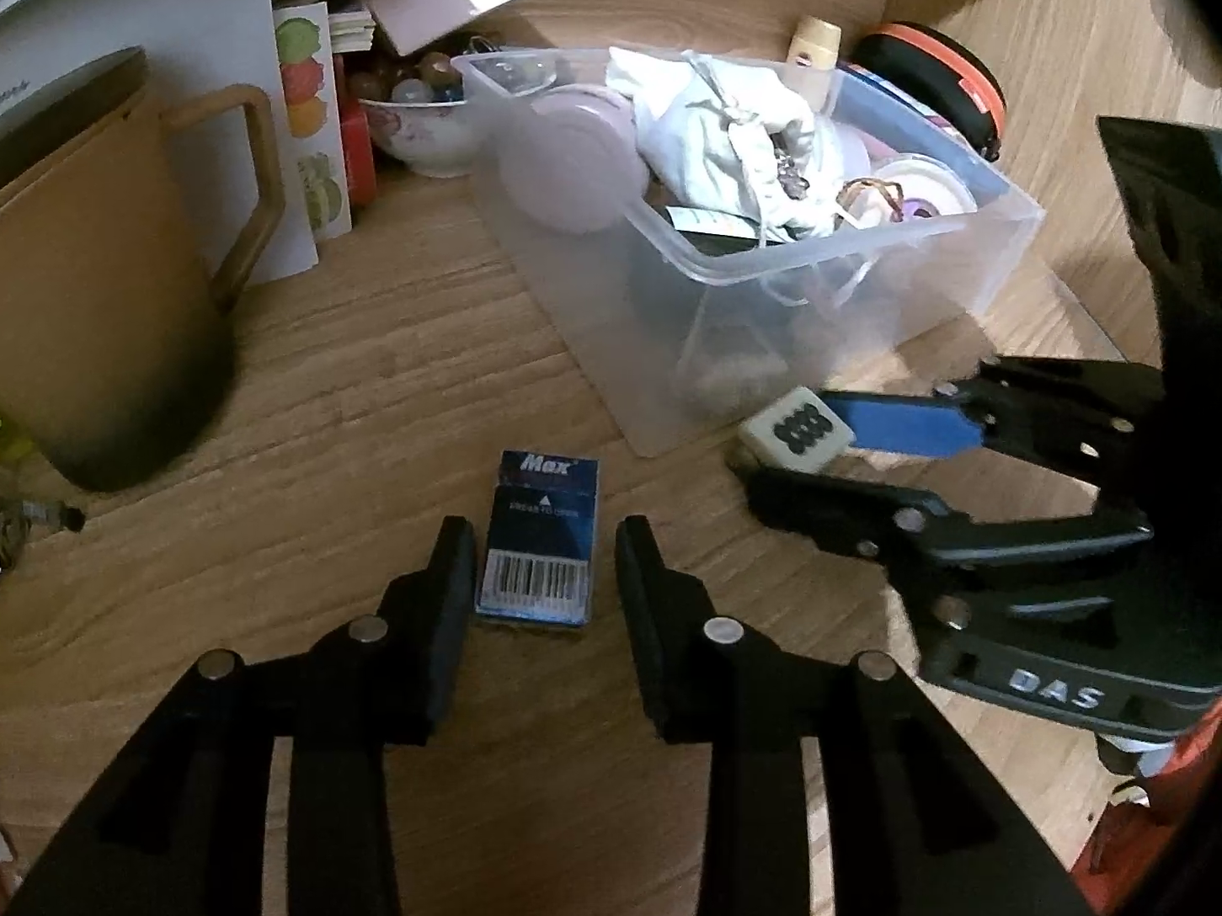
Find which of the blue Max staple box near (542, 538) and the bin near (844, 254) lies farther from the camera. The blue Max staple box is the farther one.
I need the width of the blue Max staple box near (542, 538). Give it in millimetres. 26 millimetres, roughly.
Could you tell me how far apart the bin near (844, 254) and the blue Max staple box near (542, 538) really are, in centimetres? They're about 9.9 centimetres apart.
